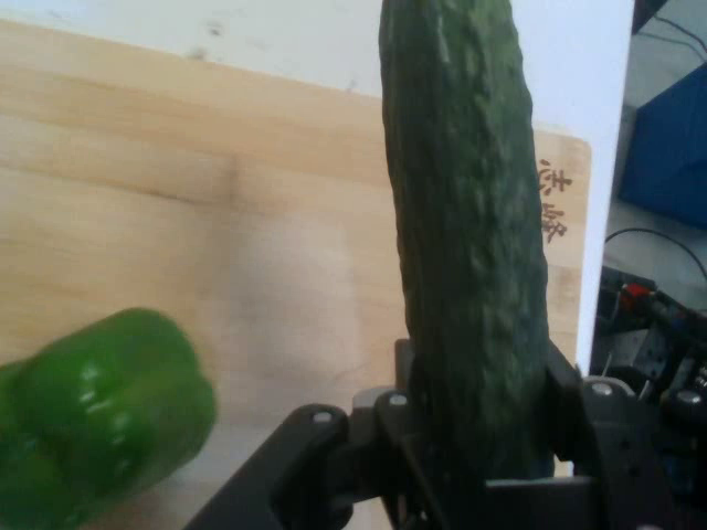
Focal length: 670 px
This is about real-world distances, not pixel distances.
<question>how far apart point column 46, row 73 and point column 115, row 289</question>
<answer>Roughly 11 centimeters.</answer>
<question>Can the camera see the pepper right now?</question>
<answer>Yes.</answer>
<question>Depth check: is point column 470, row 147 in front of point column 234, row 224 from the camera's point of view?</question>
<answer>Yes.</answer>
